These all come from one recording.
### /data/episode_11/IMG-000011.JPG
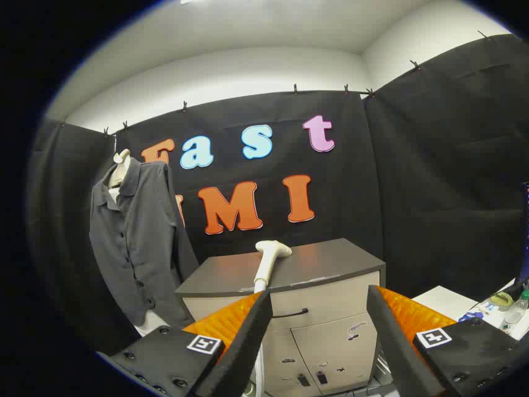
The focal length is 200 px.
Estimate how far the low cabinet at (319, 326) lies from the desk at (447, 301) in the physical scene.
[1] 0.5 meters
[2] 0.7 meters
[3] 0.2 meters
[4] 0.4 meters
2
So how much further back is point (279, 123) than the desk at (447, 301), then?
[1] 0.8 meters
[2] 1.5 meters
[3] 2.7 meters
1
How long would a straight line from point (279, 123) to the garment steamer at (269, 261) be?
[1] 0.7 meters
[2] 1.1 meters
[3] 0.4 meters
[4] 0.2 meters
2
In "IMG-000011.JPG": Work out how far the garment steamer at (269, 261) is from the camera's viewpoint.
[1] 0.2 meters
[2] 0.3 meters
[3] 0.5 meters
3
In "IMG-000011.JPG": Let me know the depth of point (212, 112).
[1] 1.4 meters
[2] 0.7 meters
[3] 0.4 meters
1
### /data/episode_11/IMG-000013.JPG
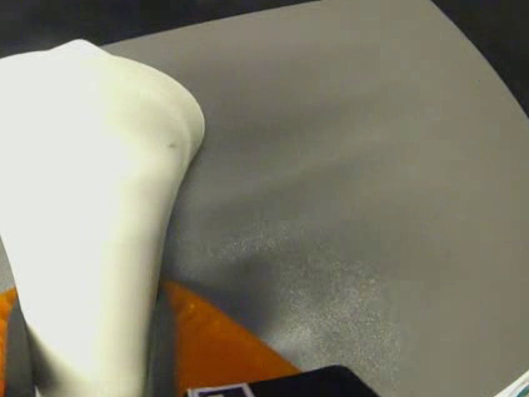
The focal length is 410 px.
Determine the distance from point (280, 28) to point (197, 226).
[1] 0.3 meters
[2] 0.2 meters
2
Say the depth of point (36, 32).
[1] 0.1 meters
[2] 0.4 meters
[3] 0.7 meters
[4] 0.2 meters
3
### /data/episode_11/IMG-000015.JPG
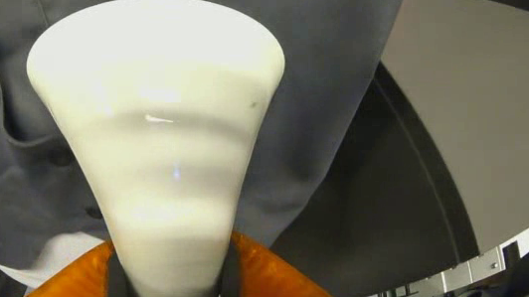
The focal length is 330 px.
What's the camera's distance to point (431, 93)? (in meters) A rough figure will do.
0.3 meters
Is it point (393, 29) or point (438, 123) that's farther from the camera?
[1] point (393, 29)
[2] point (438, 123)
1
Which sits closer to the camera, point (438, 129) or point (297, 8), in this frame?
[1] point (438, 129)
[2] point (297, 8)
2
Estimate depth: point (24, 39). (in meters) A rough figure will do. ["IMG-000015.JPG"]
0.1 meters
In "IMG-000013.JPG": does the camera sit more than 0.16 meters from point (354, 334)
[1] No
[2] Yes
2
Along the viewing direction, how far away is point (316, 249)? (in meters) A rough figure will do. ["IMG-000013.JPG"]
0.2 meters
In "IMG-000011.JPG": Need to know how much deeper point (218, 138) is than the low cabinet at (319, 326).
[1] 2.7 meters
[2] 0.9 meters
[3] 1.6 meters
2
